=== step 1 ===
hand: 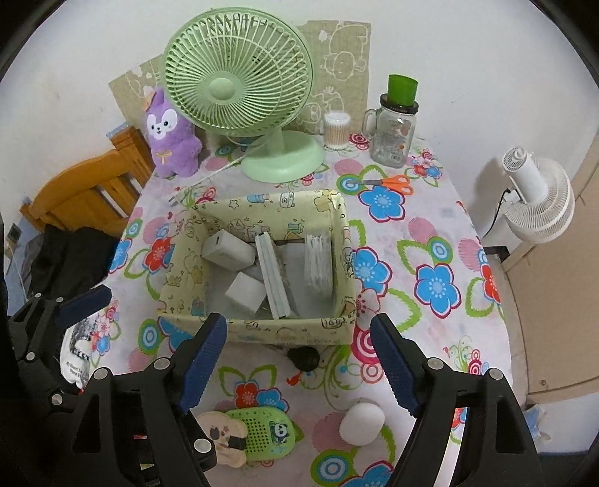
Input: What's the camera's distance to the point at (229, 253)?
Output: 276 millimeters
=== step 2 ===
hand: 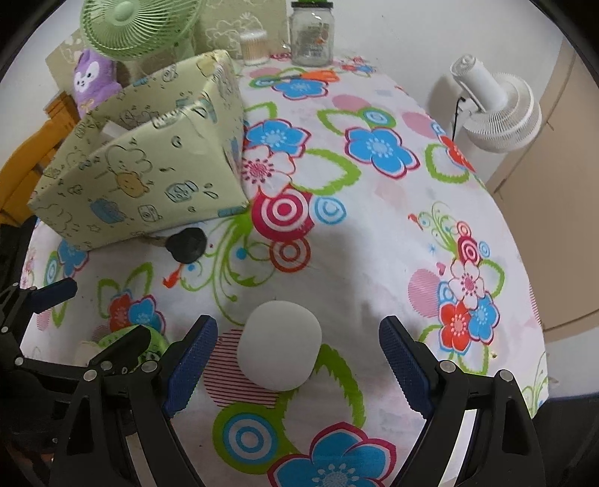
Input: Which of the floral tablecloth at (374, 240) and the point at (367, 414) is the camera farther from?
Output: the floral tablecloth at (374, 240)
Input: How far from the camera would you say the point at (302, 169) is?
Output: 200 millimeters
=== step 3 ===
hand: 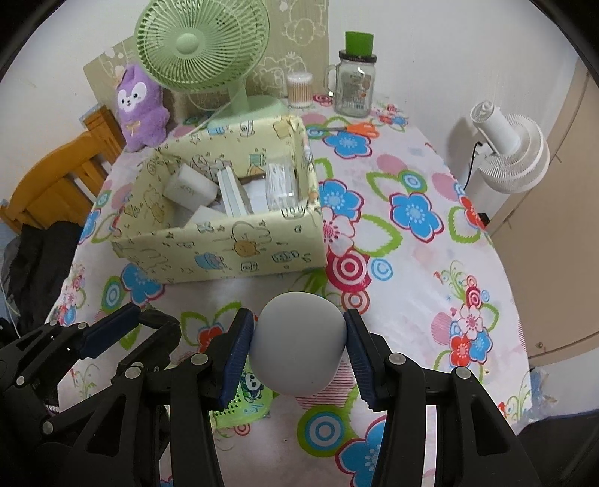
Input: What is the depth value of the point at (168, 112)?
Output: 380 millimeters
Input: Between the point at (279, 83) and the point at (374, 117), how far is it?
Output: 240 millimeters
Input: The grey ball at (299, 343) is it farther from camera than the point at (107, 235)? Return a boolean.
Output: false
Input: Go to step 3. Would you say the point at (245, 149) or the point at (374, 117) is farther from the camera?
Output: the point at (374, 117)
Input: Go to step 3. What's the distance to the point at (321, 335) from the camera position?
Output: 104 millimeters
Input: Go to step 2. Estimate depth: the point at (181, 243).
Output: 170 millimeters
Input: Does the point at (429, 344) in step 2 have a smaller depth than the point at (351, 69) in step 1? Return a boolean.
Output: true
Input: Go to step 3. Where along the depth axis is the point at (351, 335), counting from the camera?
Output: 100 millimeters
